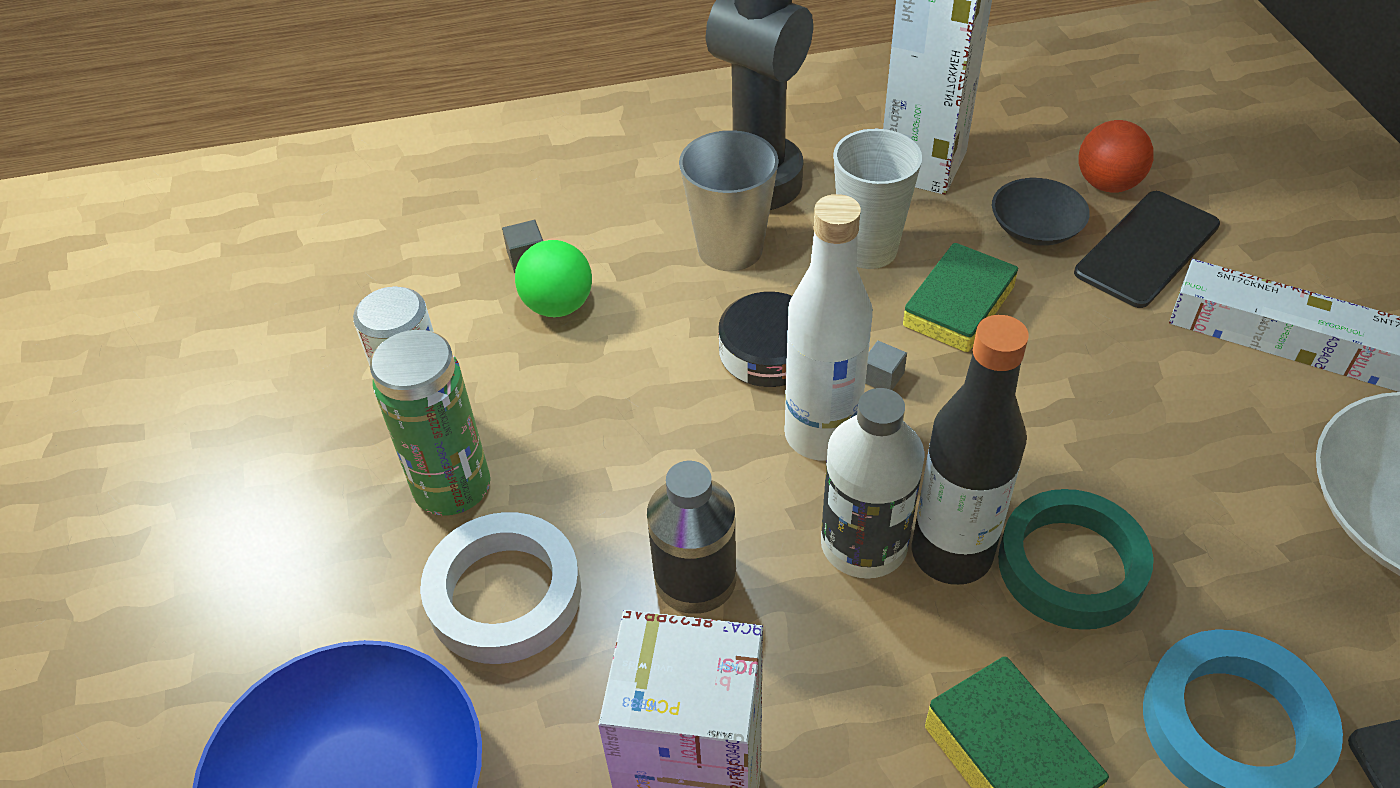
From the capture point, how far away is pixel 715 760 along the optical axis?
0.60m

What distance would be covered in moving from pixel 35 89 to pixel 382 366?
2.22 m

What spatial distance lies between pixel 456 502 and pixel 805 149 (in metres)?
0.53

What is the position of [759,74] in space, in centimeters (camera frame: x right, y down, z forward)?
(5.2, -27.8, 102.8)

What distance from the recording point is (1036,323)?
1019 millimetres

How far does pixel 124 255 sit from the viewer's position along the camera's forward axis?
1.12 meters

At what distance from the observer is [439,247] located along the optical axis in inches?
43.65

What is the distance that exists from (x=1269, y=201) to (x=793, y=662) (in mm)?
665

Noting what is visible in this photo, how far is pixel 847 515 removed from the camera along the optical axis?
809 mm

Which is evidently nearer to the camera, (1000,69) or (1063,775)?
(1063,775)

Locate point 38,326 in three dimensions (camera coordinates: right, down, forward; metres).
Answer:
(-0.592, -0.060, 1.058)

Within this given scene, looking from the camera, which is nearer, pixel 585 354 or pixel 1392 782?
pixel 1392 782

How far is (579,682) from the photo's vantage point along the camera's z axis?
2.664 ft

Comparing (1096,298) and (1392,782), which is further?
(1096,298)

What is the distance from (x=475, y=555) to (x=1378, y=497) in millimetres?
675

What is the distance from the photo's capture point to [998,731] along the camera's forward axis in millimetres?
740

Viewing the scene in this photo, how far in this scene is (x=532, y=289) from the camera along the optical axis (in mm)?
999
